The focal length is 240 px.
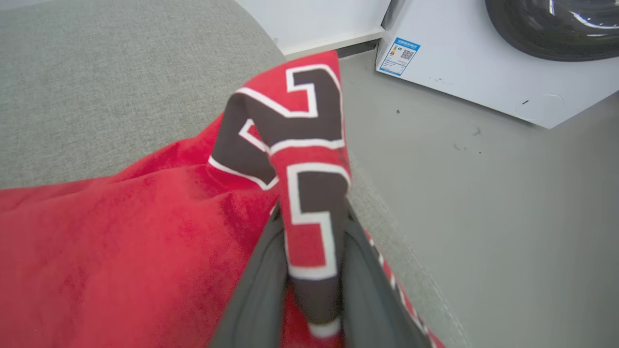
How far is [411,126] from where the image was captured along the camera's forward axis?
27.06 inches

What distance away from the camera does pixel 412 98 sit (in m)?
0.754

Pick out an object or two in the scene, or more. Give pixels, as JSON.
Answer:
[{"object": "garment", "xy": [121, 252]}]

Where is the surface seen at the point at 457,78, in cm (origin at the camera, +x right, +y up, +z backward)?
(44.4, 27.6, -68.8)

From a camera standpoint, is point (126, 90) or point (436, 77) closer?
point (126, 90)

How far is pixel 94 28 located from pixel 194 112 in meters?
0.126

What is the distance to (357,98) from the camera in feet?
2.316

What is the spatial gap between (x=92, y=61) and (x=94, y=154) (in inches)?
3.37

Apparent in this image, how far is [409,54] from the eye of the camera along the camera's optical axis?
0.667 meters

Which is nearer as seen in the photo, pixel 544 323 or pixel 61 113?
pixel 61 113

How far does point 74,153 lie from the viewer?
0.133 meters

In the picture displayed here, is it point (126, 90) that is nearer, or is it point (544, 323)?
point (126, 90)

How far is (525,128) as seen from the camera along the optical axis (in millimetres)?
713

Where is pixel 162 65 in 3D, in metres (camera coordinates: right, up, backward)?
(-0.113, 0.082, -0.181)

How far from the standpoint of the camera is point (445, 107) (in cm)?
75.0

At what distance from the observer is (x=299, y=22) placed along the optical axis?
1.939 ft

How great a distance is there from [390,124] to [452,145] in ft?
0.622

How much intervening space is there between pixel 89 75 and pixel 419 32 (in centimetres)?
70.0
